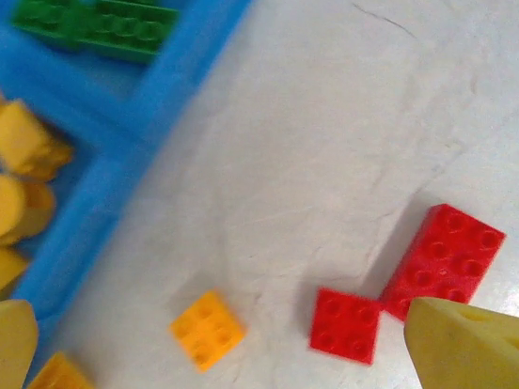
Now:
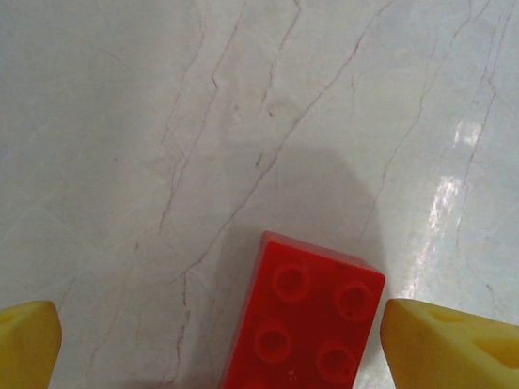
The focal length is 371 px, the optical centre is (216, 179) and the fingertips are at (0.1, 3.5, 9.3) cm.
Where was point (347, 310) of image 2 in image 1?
[483, 243]
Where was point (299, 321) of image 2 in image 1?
[455, 244]
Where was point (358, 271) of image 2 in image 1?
[492, 227]
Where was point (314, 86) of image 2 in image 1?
[476, 136]
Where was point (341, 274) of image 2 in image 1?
[483, 226]
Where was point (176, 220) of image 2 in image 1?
[380, 189]
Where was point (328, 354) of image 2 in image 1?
[469, 263]
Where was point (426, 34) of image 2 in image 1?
out of view
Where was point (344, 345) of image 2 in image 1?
[479, 260]
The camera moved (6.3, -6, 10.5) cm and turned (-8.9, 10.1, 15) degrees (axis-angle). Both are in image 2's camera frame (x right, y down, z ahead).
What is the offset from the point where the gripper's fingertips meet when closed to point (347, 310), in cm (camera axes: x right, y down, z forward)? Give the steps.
In image 1: (483, 243)
Lens distortion: small
Without the rotation = (483, 243) rotated by (8.9, -10.1, -15) degrees = (394, 126)
Disparity in y = 126 - 310 = -184 px
Pixels from centre = 126 - 179 = -53 px
Depth = (focal length · move down - pixels from centre · move ahead) / disparity = (371 · (-6) - (-53) · 10.5) / (-184) = (-2226 - (-556.5)) / (-184) = -1669.5 / (-184) = 9.1 cm
Right of the camera = (x - centre x) · depth / focal length = (347 - 216) · 9.1 / 371 = 3.2 cm
Down from the camera = (y - centre y) · depth / focal length = (310 - 179) · 9.1 / 371 = 3.2 cm
Offset = (right, down, depth) - fingertips = (3.2, 3.2, 9.1) - (0.1, 3.5, 9.3) = (3.1, -0.3, -0.2) cm
If I closed now, would that point be between the fingertips? maybe
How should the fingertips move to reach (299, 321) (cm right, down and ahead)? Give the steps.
In image 1: (455, 244)
Lens distortion: small
Without the rotation = (455, 244) rotated by (8.9, -10.1, -15) degrees = (372, 133)
Disparity in y = 133 - 321 = -188 px
Pixels from centre = 133 - 179 = -46 px
Depth = (focal length · move down - pixels from centre · move ahead) / disparity = (371 · (-6) - (-46) · 10.5) / (-188) = (-2226 - (-483)) / (-188) = -1743 / (-188) = 9.3 cm
Right of the camera = (x - centre x) · depth / focal length = (299 - 216) · 9.3 / 371 = 2.1 cm
Down from the camera = (y - centre y) · depth / focal length = (321 - 179) · 9.3 / 371 = 3.6 cm
Offset = (right, down, depth) - fingertips = (2.1, 3.6, 9.3) - (0.1, 3.5, 9.3) = (2.0, 0.1, 0.0) cm
If I closed now, would that point be between the fingertips? maybe
